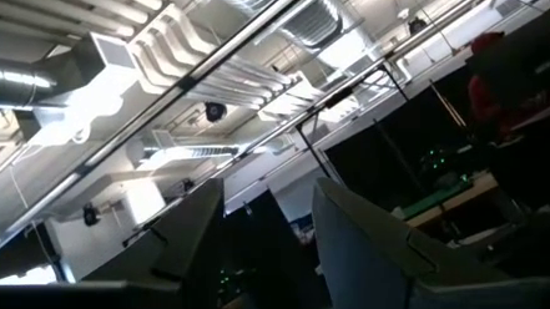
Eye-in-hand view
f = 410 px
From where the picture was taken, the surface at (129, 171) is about 504.1 centimetres away.
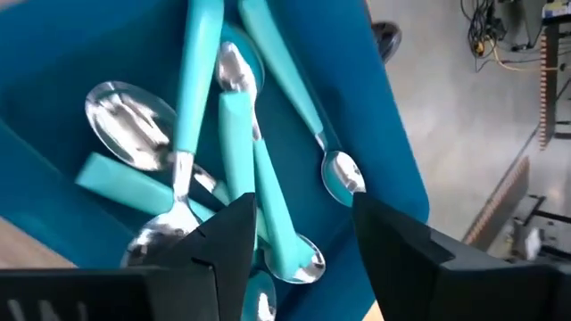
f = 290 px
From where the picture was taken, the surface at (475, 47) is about 220.1 centimetres away.
